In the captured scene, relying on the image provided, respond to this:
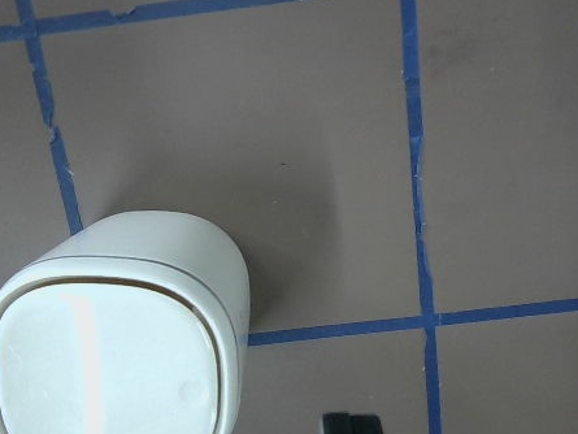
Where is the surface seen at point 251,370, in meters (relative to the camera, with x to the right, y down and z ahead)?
(-0.029, 0.118, 0.457)

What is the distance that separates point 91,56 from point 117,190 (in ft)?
0.29

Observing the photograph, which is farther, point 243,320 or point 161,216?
point 161,216

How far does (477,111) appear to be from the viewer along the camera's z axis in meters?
0.40

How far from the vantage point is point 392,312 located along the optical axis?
0.44m

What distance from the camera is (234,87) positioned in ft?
1.31

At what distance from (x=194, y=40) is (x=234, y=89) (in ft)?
0.13

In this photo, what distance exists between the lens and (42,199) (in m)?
0.42

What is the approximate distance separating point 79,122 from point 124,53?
5.6 centimetres

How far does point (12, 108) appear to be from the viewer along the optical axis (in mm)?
406

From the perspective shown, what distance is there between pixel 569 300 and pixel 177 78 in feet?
1.05

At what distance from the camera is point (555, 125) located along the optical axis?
15.76 inches

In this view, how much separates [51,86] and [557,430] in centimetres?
45.3

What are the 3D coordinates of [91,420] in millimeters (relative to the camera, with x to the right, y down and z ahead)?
(-103, 107, 316)

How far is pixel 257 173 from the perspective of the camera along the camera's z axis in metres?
0.42

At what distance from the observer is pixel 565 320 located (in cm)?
43.8

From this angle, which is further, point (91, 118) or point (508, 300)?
point (508, 300)

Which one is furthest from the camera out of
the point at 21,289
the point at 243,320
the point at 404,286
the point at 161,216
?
the point at 404,286

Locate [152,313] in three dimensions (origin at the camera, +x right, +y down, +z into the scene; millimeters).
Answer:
(-67, 48, 298)

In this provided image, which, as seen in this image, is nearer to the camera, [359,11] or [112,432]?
[112,432]

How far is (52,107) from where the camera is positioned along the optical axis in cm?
40.7

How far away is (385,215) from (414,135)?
0.192 ft

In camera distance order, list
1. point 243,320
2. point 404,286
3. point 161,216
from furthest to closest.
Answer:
1. point 404,286
2. point 161,216
3. point 243,320
